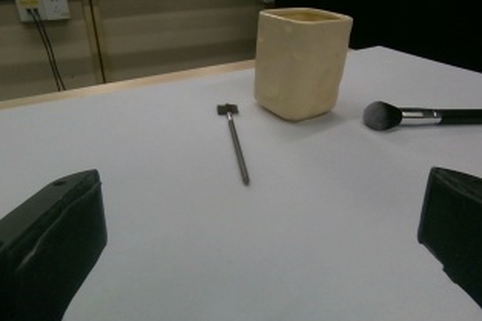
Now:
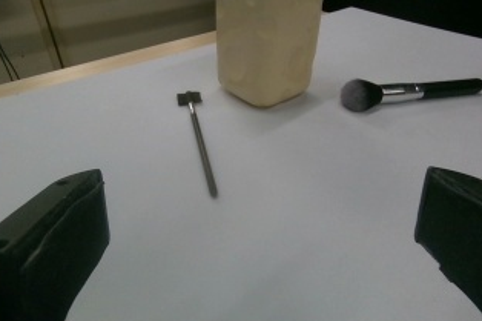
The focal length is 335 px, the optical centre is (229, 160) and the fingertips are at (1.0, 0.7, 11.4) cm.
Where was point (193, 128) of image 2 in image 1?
[230, 132]
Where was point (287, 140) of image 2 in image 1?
[313, 148]
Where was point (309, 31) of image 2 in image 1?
[337, 56]
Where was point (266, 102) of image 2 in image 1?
[295, 116]
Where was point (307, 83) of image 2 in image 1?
[333, 104]
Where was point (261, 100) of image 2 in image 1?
[291, 114]
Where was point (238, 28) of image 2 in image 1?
[276, 50]
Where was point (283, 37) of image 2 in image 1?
[314, 60]
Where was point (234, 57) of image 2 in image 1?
[270, 75]
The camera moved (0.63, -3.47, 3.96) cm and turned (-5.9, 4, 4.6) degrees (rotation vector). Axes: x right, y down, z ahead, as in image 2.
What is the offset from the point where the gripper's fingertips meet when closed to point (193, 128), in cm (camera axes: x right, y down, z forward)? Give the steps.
In image 1: (230, 132)
Lens distortion: small
Corrected for the turn = (230, 132) rotated by (5.9, -4, -4.6) degrees = (203, 98)
Shift in y = 98 - 128 = -30 px
Pixels from centre = 98 - 160 = -62 px
Depth = (focal length * move down - pixels from centre * move ahead) / shift = (335 * (-3.47) - (-62) * 3.96) / (-30) = (-1162.45 - (-245.52)) / (-30) = -916.93 / (-30) = 30.6 cm
Right of the camera = (x - centre x) * depth / focal length = (193 - 229) * 30.6 / 335 = -3.3 cm
Down from the camera = (y - centre y) * depth / focal length = (128 - 160) * 30.6 / 335 = -2.9 cm
From the fingertips = (right, down, depth) - fingertips = (-3.3, -2.9, 30.6) - (1.0, 0.7, 11.4) = (-4.3, -3.6, 19.2) cm
Between the fingers? no
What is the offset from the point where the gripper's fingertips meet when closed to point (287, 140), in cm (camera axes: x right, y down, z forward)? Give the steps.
In image 1: (313, 148)
Lens distortion: small
Corrected for the turn = (313, 148) rotated by (5.9, -4, -4.6) degrees = (287, 108)
Shift in y = 108 - 140 = -32 px
Pixels from centre = 108 - 160 = -52 px
Depth = (focal length * move down - pixels from centre * move ahead) / shift = (335 * (-3.47) - (-52) * 3.96) / (-32) = (-1162.45 - (-205.92)) / (-32) = -956.53 / (-32) = 29.9 cm
Right of the camera = (x - centre x) * depth / focal length = (287 - 229) * 29.9 / 335 = 5.2 cm
Down from the camera = (y - centre y) * depth / focal length = (140 - 160) * 29.9 / 335 = -1.8 cm
From the fingertips = (right, down, depth) - fingertips = (5.2, -1.8, 29.9) - (1.0, 0.7, 11.4) = (4.2, -2.5, 18.5) cm
Between the fingers? no
